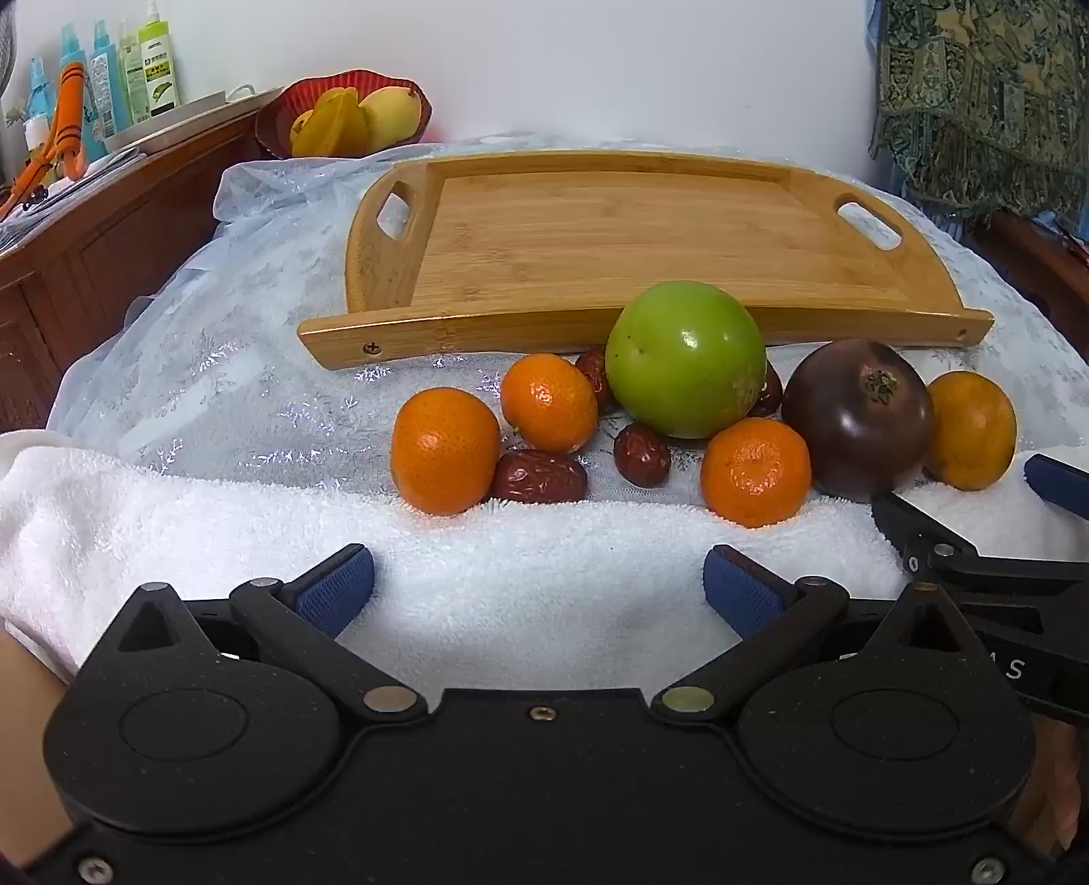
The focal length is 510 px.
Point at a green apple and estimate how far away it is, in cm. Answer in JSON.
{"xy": [684, 358], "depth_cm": 16.2}
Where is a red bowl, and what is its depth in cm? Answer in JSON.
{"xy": [279, 109], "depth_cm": 48.1}
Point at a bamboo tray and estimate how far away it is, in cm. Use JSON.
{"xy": [579, 225], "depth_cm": 30.3}
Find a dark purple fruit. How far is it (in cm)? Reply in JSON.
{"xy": [857, 419], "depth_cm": 15.5}
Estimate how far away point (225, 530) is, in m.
0.154
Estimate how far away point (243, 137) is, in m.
0.453
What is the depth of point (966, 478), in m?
0.157
